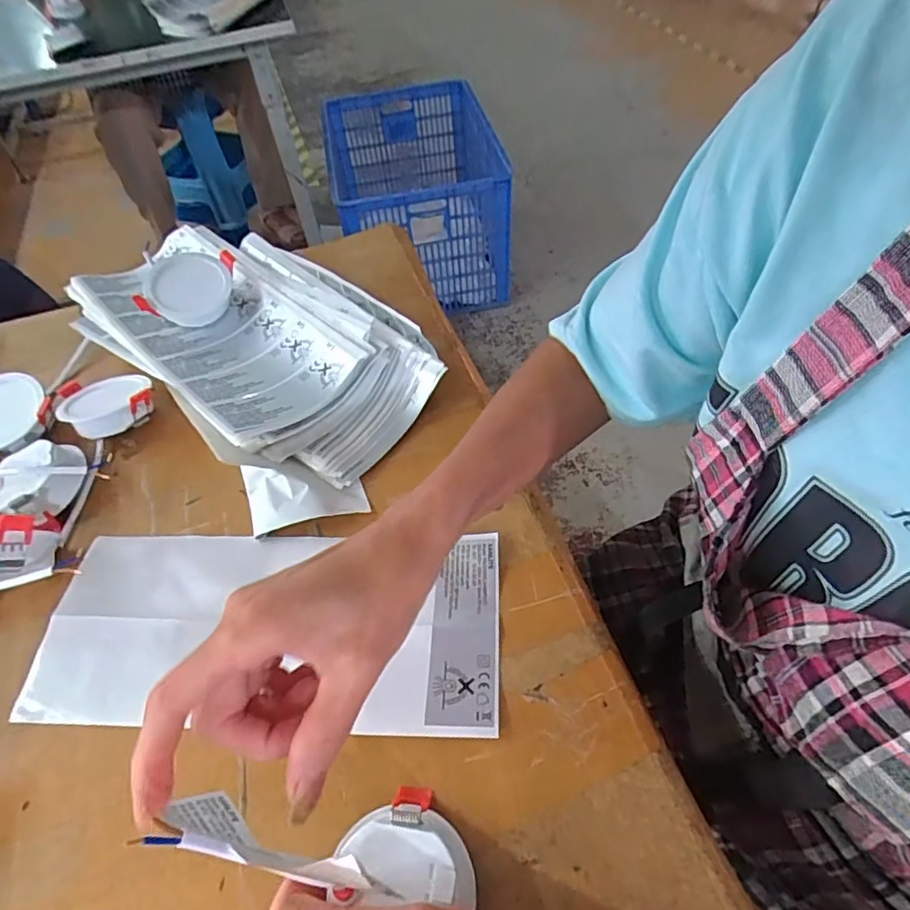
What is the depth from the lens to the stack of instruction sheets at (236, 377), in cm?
50.1
